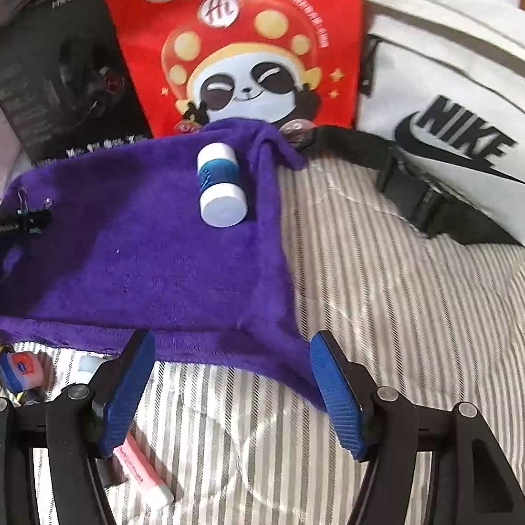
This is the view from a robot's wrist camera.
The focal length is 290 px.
Input: Using a camera frame where z increases straight out from the lens, is the z value of the white-and-blue glue stick at [220, 183] larger than that of the pink stick at [144, 474]?
Output: yes
Input: Going by the picture, should the pink stick at [144, 474] be shifted left or right to make it less off-centre?
Output: right
